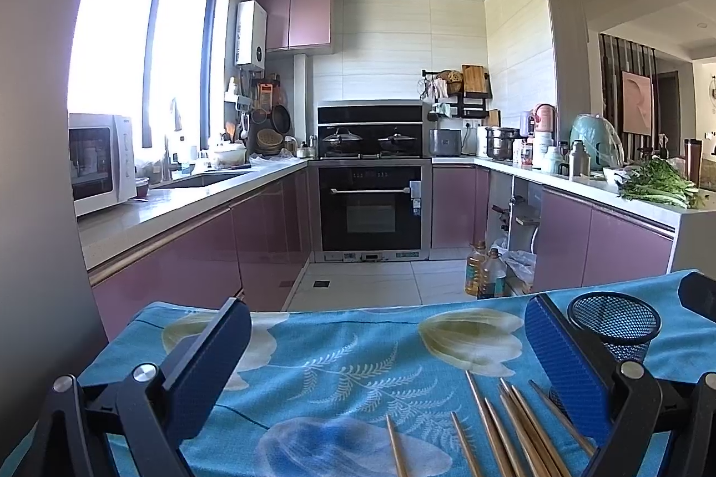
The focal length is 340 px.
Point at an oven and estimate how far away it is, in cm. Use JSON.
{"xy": [369, 208], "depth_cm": 245.1}
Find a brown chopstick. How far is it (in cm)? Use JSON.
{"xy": [508, 471], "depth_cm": 17.6}
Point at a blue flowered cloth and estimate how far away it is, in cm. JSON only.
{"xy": [292, 456], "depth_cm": 19.8}
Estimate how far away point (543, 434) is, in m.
0.205
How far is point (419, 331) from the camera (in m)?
0.364
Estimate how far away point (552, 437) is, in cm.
20.2
